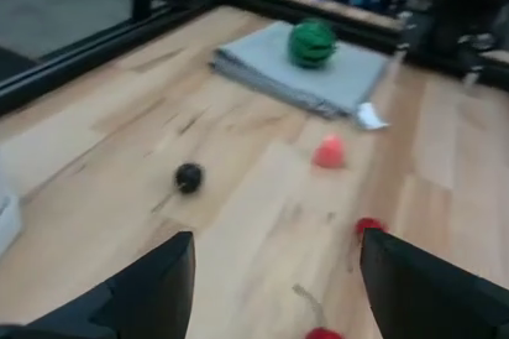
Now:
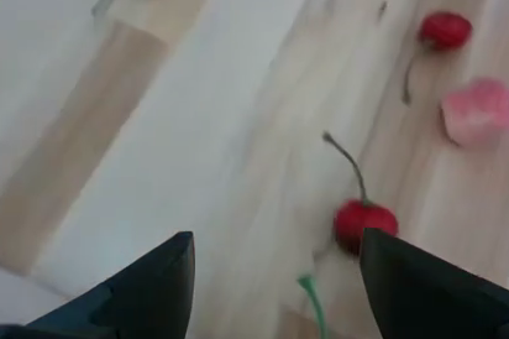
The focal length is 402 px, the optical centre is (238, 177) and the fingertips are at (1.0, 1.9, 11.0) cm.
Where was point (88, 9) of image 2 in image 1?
[149, 209]
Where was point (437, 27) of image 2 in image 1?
[365, 226]
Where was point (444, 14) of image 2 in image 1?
[369, 218]
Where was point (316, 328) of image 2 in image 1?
out of view
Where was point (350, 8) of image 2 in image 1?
[309, 215]
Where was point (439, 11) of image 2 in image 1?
[366, 217]
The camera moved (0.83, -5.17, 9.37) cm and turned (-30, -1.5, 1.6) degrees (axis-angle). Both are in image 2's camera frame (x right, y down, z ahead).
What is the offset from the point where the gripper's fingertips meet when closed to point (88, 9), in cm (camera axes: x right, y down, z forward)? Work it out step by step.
Match in image 1: (149, 209)
Lens distortion: small
Without the rotation = (149, 209) rotated by (30, 1.5, -1.6) degrees = (150, -11)
Disparity in x = 150 - 88 = 62 px
Pixels from centre = 150 - 238 = -88 px
Depth = (focal length × move right - pixels from centre × move ahead) / disparity = (402 × 0.83 - (-88) × 9.37) / 62 = (333.66 - (-824.56)) / 62 = 1158.22 / 62 = 18.7 cm
Right of the camera = (x - centre x) × depth / focal length = (88 - 238) × 18.7 / 402 = -7.0 cm
Down from the camera = (y - centre y) × depth / focal length = (9 - 177) × 18.7 / 402 = -7.8 cm
From the fingertips = (right, down, depth) - fingertips = (-7.0, -7.8, 18.7) - (1.0, 1.9, 11.0) = (-8.0, -9.7, 7.7) cm
Between the fingers? no
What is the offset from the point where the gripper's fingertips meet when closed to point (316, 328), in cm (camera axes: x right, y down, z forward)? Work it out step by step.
Match in image 1: out of view, so can't triangulate
Depth by eye ≈ 15.1 cm
Right of the camera = (x - centre x) × depth / focal length = (316 - 238) × 15.1 / 402 = 2.9 cm
Down from the camera = (y - centre y) × depth / focal length = (328 - 177) × 15.1 / 402 = 5.7 cm
From the fingertips = (right, down, depth) - fingertips = (2.9, 5.7, 15.1) - (1.0, 1.9, 11.0) = (1.9, 3.8, 4.1) cm
Between the fingers? no
